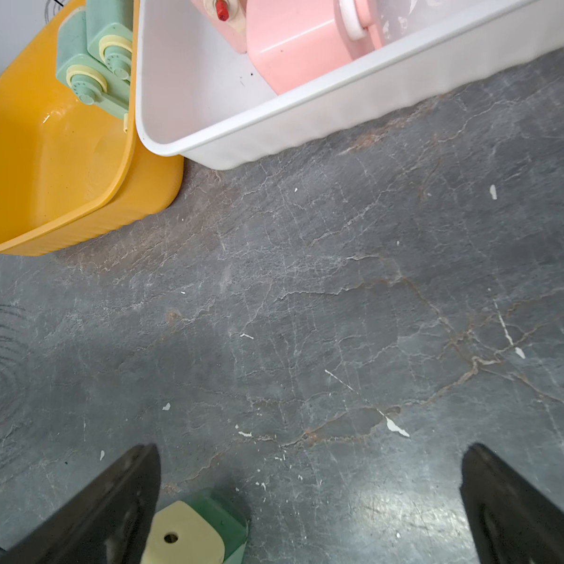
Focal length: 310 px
To be in line with the cream-faced sharpener at x=187, y=537, the fingertips should slide 8.3 cm to the left.
Projected onto the approach axis, the distance from the fingertips to the cream-faced sharpener at x=187, y=537 comes to 5.5 cm.
In the gripper's frame, the cream-faced sharpener at x=187, y=537's up/down displacement from the approach line is 15.2 cm down.
